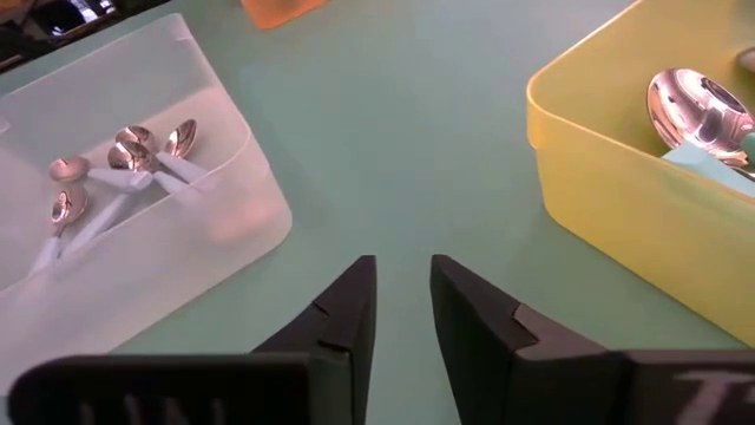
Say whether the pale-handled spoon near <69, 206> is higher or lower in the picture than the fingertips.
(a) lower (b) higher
b
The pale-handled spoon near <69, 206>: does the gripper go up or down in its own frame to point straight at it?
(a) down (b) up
a
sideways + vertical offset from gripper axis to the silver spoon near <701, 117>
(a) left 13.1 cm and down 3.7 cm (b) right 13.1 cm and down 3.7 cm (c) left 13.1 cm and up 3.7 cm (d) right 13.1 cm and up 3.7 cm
d
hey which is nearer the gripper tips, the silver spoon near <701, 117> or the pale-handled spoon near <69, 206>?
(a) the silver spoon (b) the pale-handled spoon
a
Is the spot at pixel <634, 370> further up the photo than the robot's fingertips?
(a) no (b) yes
a
